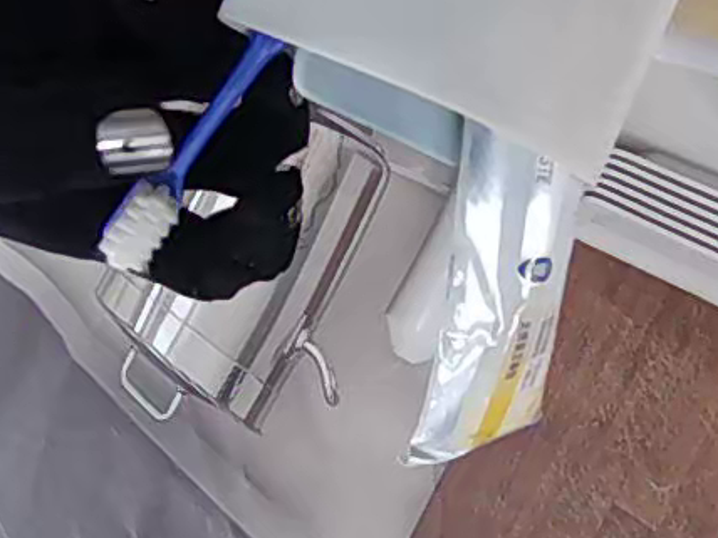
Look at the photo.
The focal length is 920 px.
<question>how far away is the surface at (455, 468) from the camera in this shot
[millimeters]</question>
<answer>Around 573 millimeters.</answer>
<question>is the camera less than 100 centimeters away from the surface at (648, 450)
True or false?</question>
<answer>True</answer>
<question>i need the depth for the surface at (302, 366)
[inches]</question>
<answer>That's 26.1 inches.</answer>
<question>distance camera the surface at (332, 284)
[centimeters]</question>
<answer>66.2 centimeters from the camera.</answer>
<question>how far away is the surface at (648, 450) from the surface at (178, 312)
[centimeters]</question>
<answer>Best guess: 39.8 centimeters.</answer>
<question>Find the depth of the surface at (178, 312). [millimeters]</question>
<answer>Approximately 753 millimeters.</answer>
